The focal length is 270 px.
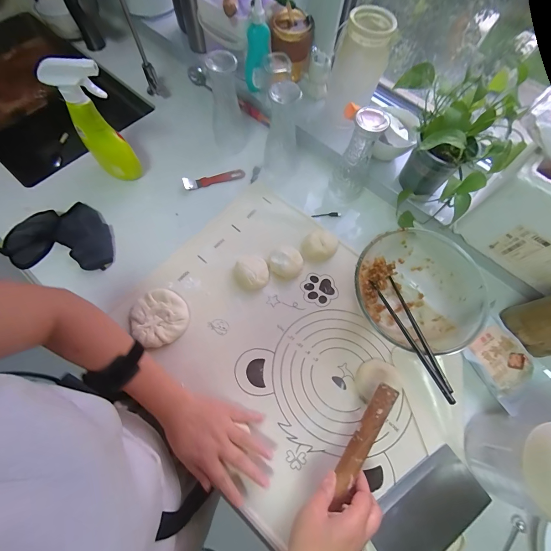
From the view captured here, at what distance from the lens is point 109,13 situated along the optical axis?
2.417 feet

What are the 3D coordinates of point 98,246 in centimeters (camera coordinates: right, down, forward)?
(-33.9, -5.3, 50.8)

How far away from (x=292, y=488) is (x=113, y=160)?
2.171 ft

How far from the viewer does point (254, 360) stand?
45.6 centimetres

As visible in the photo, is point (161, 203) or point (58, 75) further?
point (161, 203)

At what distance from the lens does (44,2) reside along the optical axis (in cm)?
69.6

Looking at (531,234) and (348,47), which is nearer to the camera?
(531,234)

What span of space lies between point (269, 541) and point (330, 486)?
4.88 inches

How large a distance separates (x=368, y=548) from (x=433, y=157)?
61.9 cm

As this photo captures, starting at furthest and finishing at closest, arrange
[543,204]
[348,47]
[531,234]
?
[348,47] → [531,234] → [543,204]

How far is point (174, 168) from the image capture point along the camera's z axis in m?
0.610

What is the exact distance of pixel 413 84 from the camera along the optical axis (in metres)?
0.409

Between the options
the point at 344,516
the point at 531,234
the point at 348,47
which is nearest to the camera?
the point at 344,516

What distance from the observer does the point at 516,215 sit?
16.86 inches

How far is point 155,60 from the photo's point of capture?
696 mm

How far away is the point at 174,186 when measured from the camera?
23.01 inches

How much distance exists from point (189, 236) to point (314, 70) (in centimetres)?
47.0

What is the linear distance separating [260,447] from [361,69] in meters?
0.691

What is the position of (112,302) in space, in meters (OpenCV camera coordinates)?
(-0.295, 0.050, 0.479)

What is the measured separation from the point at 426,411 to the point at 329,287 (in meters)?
0.255

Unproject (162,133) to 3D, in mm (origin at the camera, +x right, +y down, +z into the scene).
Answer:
(-267, -330, 628)

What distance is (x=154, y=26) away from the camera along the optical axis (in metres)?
0.703
